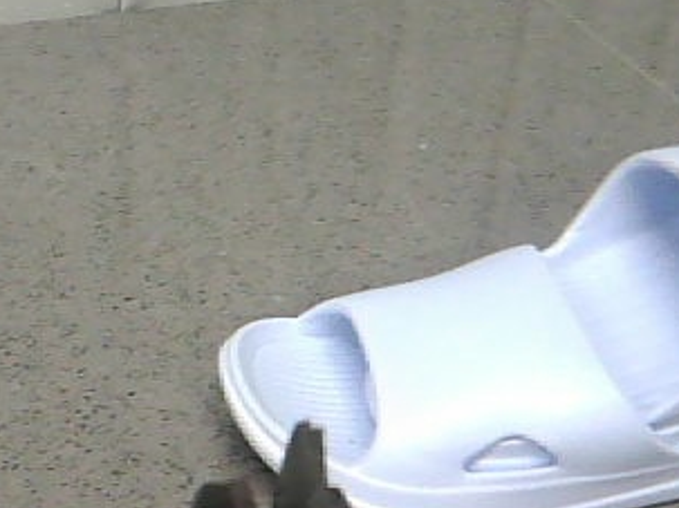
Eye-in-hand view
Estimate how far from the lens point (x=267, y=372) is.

0.378 meters

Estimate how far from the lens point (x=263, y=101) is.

0.601 meters

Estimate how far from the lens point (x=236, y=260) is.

0.483 meters

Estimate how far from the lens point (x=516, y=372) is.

0.358 meters

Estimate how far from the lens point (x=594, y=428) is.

0.350 meters

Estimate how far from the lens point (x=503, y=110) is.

0.609 meters

